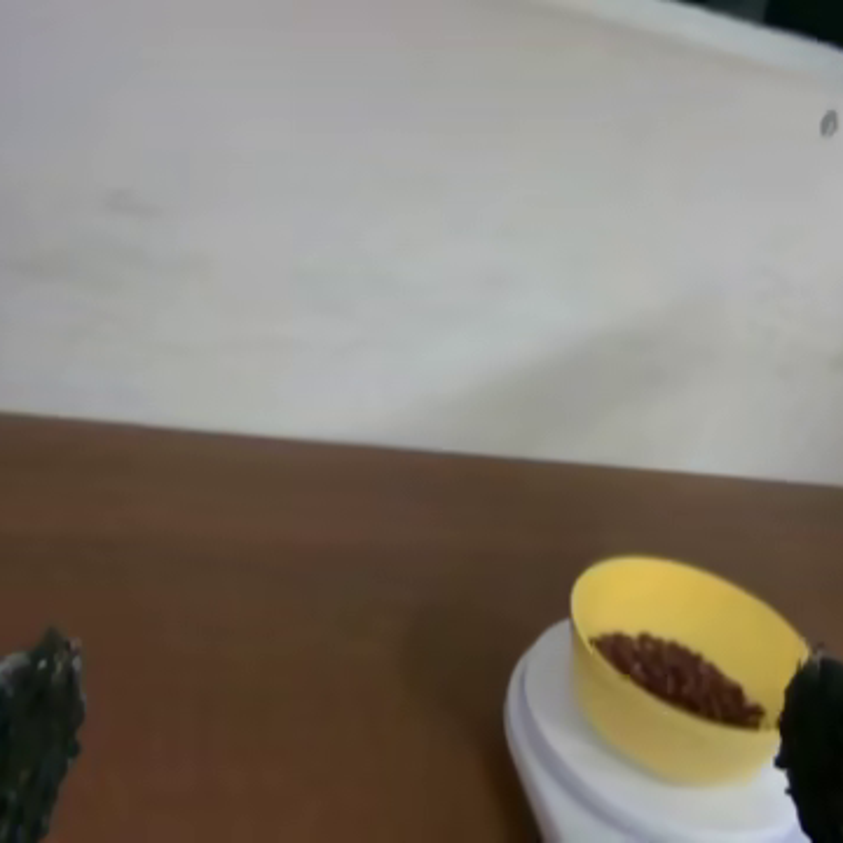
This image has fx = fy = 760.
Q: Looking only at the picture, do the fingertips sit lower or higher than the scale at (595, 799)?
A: Higher.
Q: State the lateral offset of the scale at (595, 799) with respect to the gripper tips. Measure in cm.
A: 6.6 centimetres to the right.
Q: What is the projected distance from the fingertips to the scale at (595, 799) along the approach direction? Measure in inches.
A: 6.0 inches.
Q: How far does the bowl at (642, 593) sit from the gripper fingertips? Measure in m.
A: 0.339 metres.
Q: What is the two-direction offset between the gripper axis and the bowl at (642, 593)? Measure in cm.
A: 10.7 centimetres to the right, 19.1 centimetres down.
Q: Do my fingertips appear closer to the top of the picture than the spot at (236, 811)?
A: Yes.
